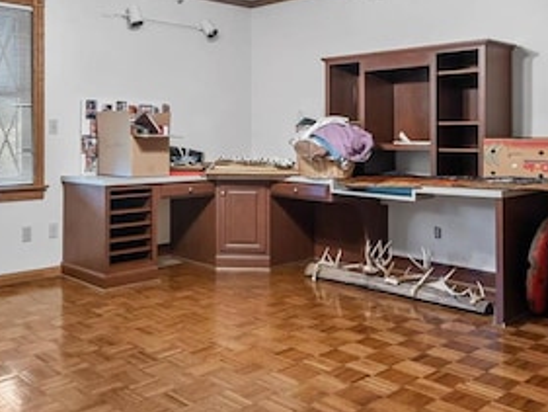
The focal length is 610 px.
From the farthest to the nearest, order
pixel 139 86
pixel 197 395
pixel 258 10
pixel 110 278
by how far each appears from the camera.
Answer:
pixel 258 10 > pixel 139 86 > pixel 110 278 > pixel 197 395

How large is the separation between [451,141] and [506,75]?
2.02 ft

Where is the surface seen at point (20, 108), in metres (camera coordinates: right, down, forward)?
(-1.98, -0.76, 4.49)

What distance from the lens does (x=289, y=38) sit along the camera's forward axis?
6.13 meters

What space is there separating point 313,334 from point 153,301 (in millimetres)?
1169

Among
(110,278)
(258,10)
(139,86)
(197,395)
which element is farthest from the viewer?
(258,10)

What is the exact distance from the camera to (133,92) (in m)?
5.31

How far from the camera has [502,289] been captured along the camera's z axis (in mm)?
4069

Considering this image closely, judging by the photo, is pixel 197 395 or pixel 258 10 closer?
pixel 197 395

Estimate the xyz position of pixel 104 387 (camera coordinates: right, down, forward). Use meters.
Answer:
(-0.78, 0.82, 2.76)

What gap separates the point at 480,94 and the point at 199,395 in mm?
3041

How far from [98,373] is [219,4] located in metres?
4.27

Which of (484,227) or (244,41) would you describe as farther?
(244,41)

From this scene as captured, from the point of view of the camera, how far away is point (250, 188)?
5152mm

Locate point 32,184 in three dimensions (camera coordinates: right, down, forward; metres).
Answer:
(-1.91, -0.16, 4.58)

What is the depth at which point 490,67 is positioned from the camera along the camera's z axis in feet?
15.2

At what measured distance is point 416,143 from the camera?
5161 mm

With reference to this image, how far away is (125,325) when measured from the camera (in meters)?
3.67

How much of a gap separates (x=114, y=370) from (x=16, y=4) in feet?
9.77

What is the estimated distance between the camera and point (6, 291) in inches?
168

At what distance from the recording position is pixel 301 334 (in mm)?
3658

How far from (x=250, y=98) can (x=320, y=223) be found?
1667 millimetres

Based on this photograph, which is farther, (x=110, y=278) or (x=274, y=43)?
(x=274, y=43)
